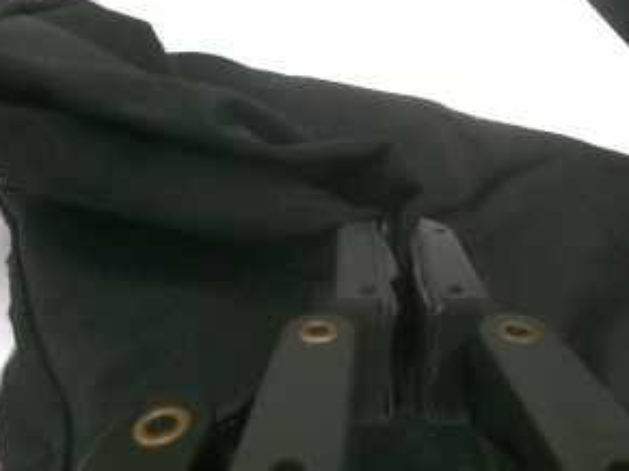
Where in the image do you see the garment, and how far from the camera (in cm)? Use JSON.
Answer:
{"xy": [212, 165], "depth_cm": 16.3}

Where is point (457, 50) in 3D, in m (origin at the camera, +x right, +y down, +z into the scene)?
(0.090, -0.116, 0.287)

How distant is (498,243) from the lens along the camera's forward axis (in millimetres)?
221

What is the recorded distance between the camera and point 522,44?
325 mm

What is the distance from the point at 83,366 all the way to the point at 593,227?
25.1 cm

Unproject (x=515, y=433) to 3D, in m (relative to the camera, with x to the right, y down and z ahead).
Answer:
(0.026, 0.026, 0.059)

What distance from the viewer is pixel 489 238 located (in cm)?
22.1

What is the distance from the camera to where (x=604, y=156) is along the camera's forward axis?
0.279 m

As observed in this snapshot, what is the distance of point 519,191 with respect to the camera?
240mm

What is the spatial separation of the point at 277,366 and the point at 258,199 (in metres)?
0.106

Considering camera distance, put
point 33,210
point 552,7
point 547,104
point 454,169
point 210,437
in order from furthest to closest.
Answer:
point 552,7 → point 547,104 → point 454,169 → point 33,210 → point 210,437

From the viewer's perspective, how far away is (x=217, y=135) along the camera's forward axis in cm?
15.6

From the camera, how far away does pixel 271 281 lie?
17.6 centimetres

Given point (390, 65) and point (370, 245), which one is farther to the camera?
point (390, 65)

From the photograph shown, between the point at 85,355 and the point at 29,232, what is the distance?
0.135 feet

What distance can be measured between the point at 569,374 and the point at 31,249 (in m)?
0.139

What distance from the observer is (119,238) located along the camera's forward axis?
15.9 centimetres

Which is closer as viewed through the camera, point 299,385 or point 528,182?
point 299,385
